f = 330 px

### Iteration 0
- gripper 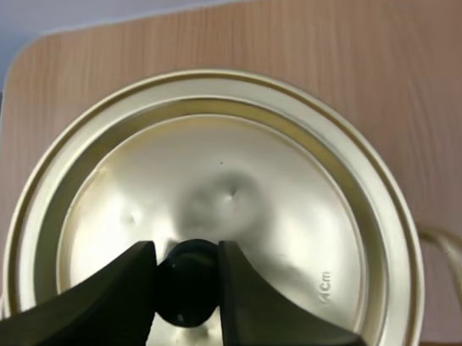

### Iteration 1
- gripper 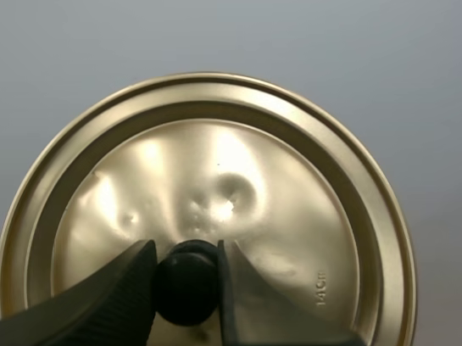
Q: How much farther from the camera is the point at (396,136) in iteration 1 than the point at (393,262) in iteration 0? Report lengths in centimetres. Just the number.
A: 29.6
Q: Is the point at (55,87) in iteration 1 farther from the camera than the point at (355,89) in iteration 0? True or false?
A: True.

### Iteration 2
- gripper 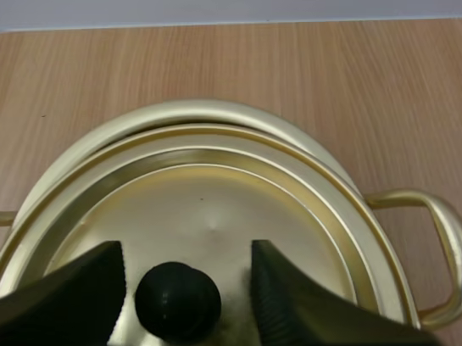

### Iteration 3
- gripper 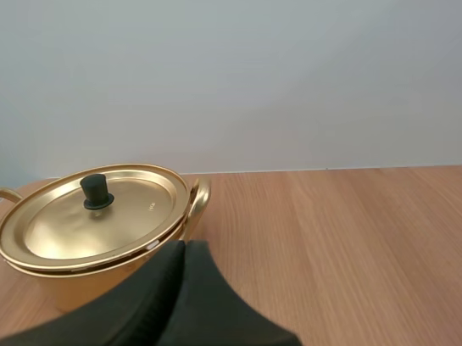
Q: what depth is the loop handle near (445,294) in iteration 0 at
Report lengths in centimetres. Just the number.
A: 19.7
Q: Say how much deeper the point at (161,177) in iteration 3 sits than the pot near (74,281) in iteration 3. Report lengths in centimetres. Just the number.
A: 9.8
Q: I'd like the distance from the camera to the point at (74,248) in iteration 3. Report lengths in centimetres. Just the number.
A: 23.7
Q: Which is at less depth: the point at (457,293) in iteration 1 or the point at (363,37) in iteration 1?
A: point at (363,37) in iteration 1
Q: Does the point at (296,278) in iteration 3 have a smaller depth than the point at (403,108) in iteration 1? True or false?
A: True.
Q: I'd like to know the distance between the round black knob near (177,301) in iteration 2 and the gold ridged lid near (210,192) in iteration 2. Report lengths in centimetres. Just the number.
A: 5.0
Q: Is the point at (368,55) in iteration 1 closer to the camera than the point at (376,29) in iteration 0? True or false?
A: False.
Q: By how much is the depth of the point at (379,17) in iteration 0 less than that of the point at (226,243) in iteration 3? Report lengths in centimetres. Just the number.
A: 12.6
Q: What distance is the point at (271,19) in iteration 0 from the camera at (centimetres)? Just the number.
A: 24.7
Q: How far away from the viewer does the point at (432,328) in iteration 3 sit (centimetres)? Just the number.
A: 25.6
